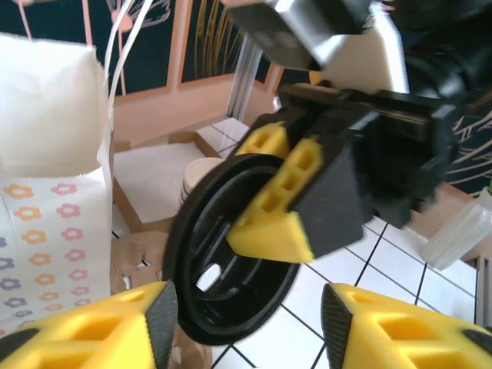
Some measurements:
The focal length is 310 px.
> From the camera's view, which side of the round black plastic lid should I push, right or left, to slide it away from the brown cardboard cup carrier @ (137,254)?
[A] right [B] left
B
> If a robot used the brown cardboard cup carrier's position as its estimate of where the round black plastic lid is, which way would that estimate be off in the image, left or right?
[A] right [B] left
B
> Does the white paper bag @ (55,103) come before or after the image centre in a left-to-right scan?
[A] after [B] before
B
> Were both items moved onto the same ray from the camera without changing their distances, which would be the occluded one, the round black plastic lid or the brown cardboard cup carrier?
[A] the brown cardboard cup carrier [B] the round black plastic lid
A
